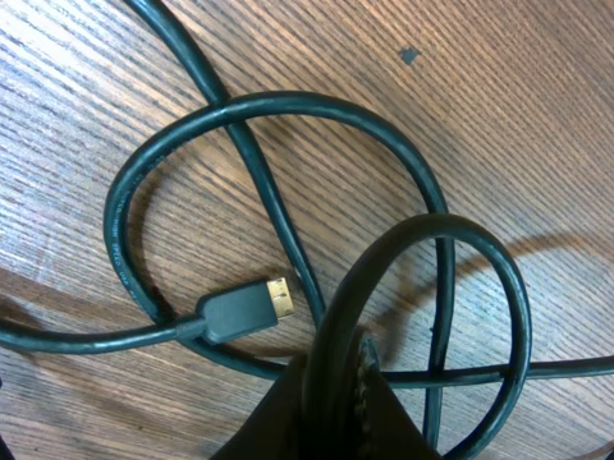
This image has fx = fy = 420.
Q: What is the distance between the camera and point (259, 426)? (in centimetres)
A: It's roughly 6.3 cm from the lens.
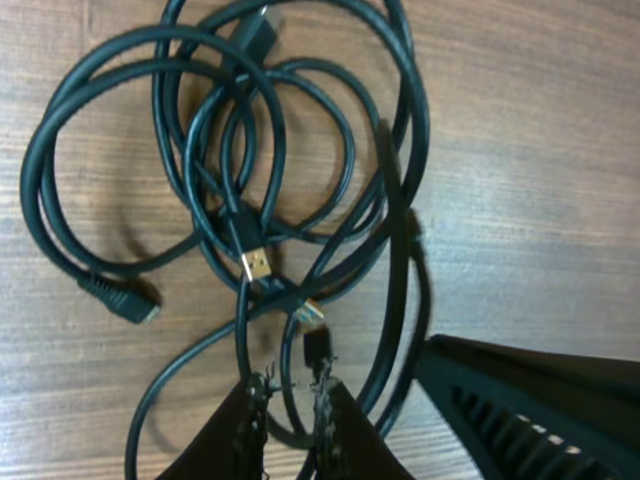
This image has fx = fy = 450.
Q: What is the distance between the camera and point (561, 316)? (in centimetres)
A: It's roughly 32.8 cm from the lens.
